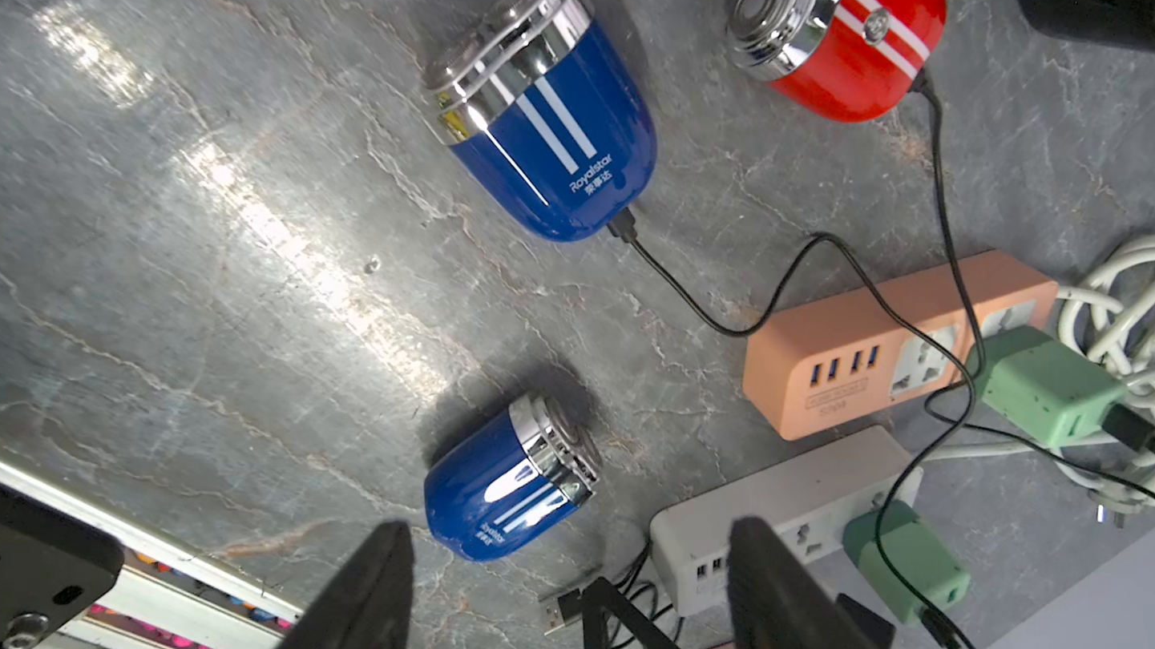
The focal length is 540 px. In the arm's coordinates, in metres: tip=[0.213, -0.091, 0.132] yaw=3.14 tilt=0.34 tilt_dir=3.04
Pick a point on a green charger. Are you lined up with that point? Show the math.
Green charger: at (1039, 385)
Spot straight below the gripper: (448, 235)
Error right in the picture ≈ 0.246 m
Error up in the picture ≈ -0.081 m
Picture right, in the arm's axes = (cos(yaw), sin(yaw)) = (cos(3.14), sin(3.14)) = (-1.000, 0.002)
Picture up, in the arm's axes = (-sin(yaw), cos(yaw)) = (-0.002, -1.000)
Move = error right × picture right + error up × picture up = 0.246 × (-1.000, 0.002) + (-0.081) × (-0.002, -1.000) = (-0.246, 0.081) m
Target = tip + move = (0.213, -0.091) + (-0.246, 0.081) = (-0.033, -0.010) m
Length of the move = √((-0.246)² + 0.081²) = 0.259 m
Lined up (within 0.02 m)? 0.259 ≥ 0.02, so no
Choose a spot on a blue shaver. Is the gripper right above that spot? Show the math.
Blue shaver: at (547, 113)
Spot straight below the gripper: (448, 235)
Error right in the picture ≈ 0.027 m
Error up in the picture ≈ 0.048 m
Picture right, in the arm's axes = (cos(yaw), sin(yaw)) = (cos(3.14), sin(3.14)) = (-1.000, 0.002)
Picture up, in the arm's axes = (-sin(yaw), cos(yaw)) = (-0.002, -1.000)
Move = error right × picture right + error up × picture up = 0.027 × (-1.000, 0.002) + 0.048 × (-0.002, -1.000) = (-0.027, -0.048) m
Target = tip + move = (0.213, -0.091) + (-0.027, -0.048) = (0.186, -0.139) m
Length of the move = √((-0.027)² + (-0.048)²) = 0.055 m
Lined up (within 0.02 m)? 0.055 ≥ 0.02, so no
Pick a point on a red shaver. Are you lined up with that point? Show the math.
Red shaver: at (843, 13)
Spot straight below the gripper: (448, 235)
Error right in the picture ≈ 0.121 m
Error up in the picture ≈ 0.068 m
Picture right, in the arm's axes = (cos(yaw), sin(yaw)) = (cos(3.14), sin(3.14)) = (-1.000, 0.002)
Picture up, in the arm's axes = (-sin(yaw), cos(yaw)) = (-0.002, -1.000)
Move = error right × picture right + error up × picture up = 0.121 × (-1.000, 0.002) + 0.068 × (-0.002, -1.000) = (-0.121, -0.068) m
Target = tip + move = (0.213, -0.091) + (-0.121, -0.068) = (0.092, -0.159) m
Length of the move = √((-0.121)² + (-0.068)²) = 0.139 m
Lined up (within 0.02 m)? 0.139 ≥ 0.02, so no
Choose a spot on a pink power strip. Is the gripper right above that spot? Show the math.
Pink power strip: at (891, 337)
Spot straight below the gripper: (448, 235)
Error right in the picture ≈ 0.188 m
Error up in the picture ≈ -0.064 m
Picture right, in the arm's axes = (cos(yaw), sin(yaw)) = (cos(3.14), sin(3.14)) = (-1.000, 0.002)
Picture up, in the arm's axes = (-sin(yaw), cos(yaw)) = (-0.002, -1.000)
Move = error right × picture right + error up × picture up = 0.188 × (-1.000, 0.002) + (-0.064) × (-0.002, -1.000) = (-0.188, 0.064) m
Target = tip + move = (0.213, -0.091) + (-0.188, 0.064) = (0.025, -0.027) m
Length of the move = √((-0.188)² + 0.064²) = 0.199 m
Lined up (within 0.02 m)? 0.199 ≥ 0.02, so no
